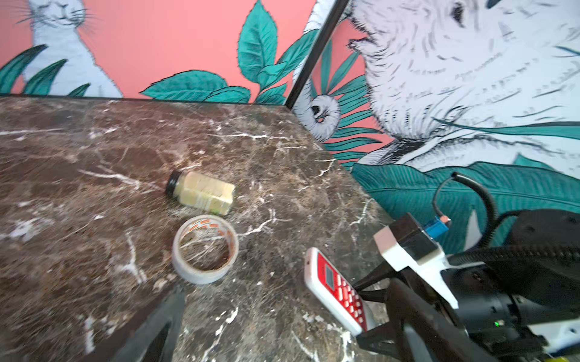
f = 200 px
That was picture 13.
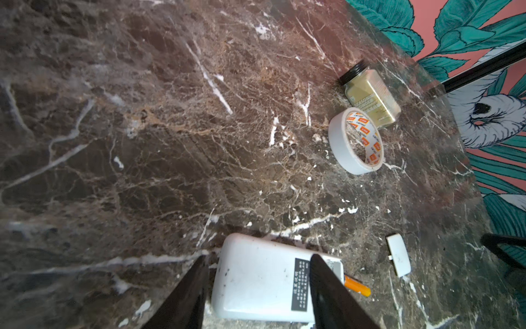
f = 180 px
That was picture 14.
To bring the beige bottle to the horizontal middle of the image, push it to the left.
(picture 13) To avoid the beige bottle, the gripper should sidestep right.
